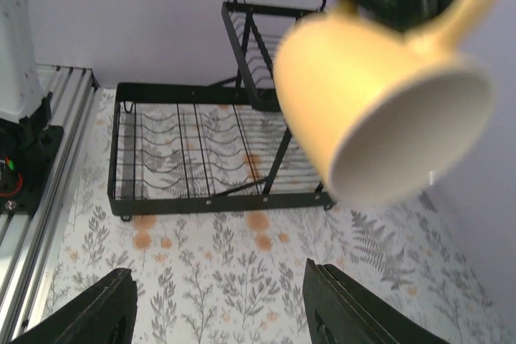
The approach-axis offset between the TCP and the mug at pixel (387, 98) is 5 centimetres.
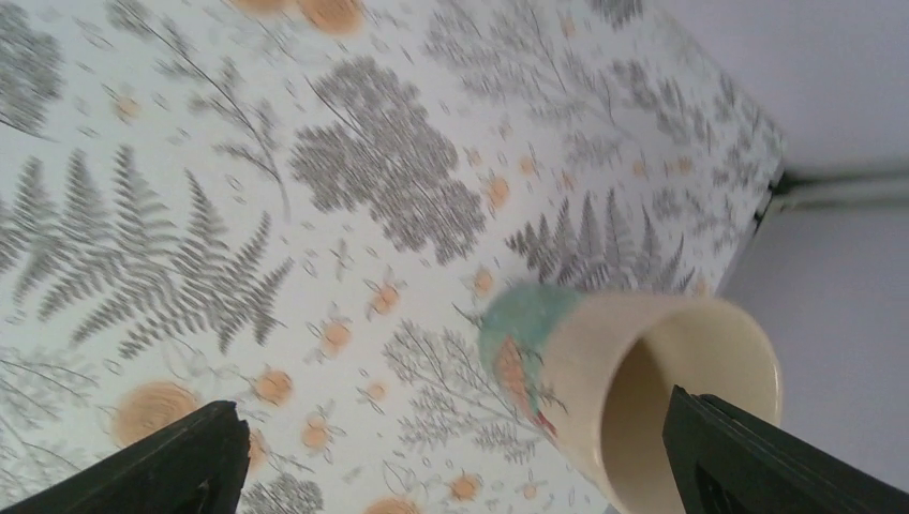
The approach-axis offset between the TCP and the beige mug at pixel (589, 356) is 8 centimetres.
